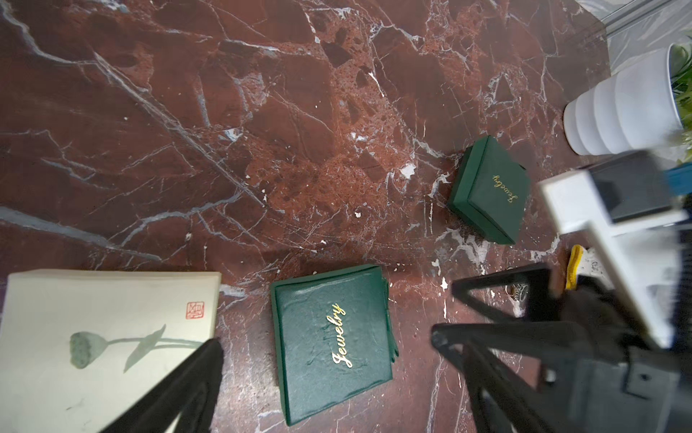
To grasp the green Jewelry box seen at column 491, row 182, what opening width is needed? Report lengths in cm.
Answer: 8.8 centimetres
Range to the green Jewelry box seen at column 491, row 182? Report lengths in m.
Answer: 0.262 metres
